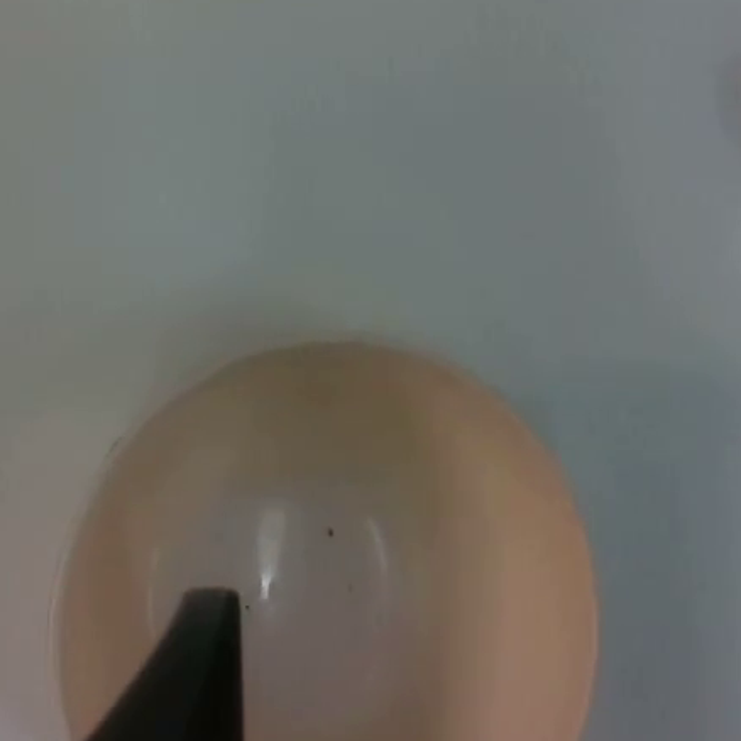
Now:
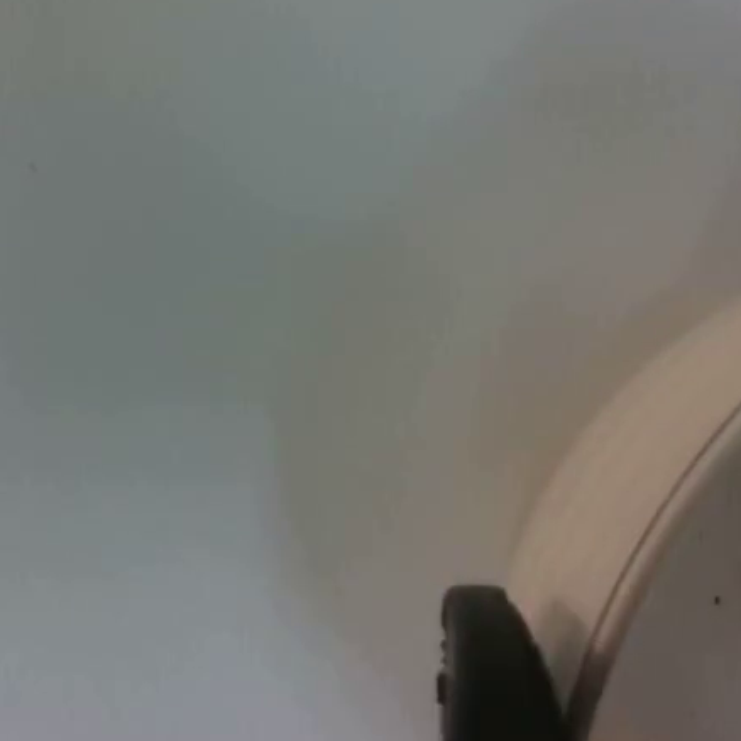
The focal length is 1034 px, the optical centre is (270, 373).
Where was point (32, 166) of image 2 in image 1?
out of view
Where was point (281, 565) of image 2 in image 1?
out of view
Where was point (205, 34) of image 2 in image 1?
out of view
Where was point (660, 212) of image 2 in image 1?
[132, 388]
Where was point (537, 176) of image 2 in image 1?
[57, 394]
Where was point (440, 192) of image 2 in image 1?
[7, 421]
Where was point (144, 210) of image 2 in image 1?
out of view
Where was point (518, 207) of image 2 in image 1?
[53, 413]
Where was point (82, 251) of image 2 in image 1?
out of view
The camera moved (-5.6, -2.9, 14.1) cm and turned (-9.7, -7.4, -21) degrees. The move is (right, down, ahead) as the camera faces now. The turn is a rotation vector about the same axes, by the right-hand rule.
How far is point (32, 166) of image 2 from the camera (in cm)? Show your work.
In image 1: out of view, so can't triangulate
Estimated depth ≈ 15.4 cm
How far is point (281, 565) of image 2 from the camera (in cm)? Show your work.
In image 1: out of view, so can't triangulate
Estimated depth ≈ 17.2 cm
